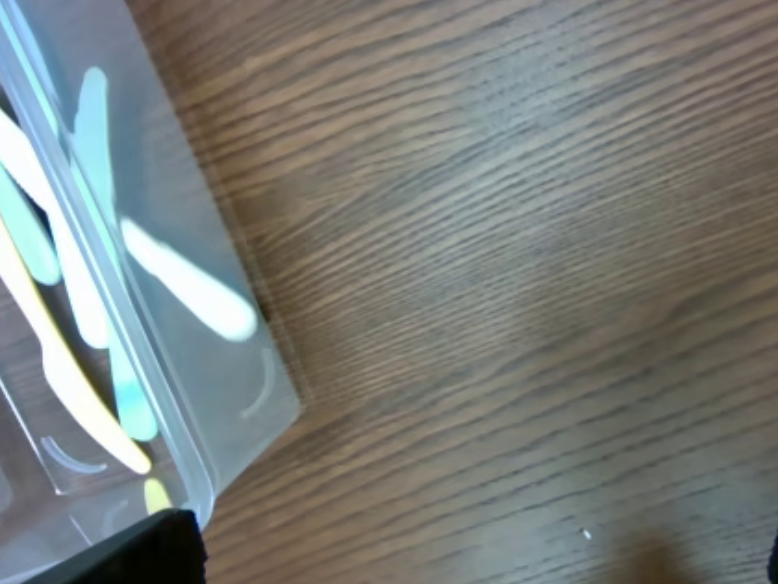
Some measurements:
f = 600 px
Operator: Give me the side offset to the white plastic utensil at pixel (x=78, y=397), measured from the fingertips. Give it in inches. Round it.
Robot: 8 in to the left.
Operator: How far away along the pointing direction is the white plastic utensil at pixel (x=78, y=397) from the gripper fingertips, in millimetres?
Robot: 187 mm.
